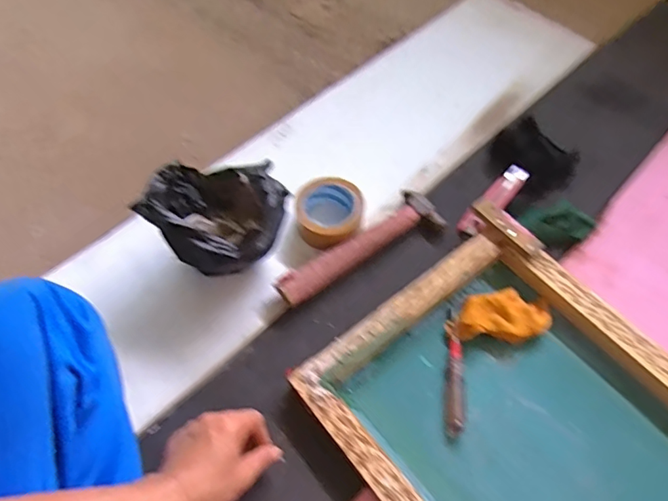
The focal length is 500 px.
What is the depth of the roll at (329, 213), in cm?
74.0
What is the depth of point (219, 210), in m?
0.601
